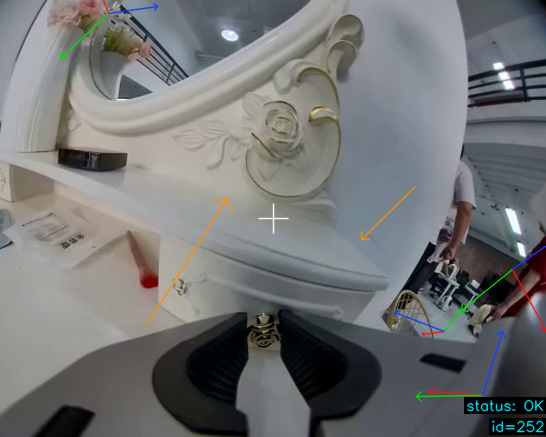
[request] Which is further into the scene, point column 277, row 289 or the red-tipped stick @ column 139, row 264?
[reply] The red-tipped stick @ column 139, row 264
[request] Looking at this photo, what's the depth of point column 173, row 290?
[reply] 10.6 cm
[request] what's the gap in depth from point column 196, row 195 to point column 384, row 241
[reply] 13.1 cm
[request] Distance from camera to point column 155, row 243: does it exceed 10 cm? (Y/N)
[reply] Y
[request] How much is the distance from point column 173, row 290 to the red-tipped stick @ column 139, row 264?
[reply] 7.4 cm
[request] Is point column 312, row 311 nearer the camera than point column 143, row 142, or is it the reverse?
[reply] Point column 312, row 311
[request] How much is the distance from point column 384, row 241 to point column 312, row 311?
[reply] 26.7 cm
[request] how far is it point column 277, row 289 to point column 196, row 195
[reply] 12.1 cm
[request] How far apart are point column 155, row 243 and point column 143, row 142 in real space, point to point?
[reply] 14.5 cm
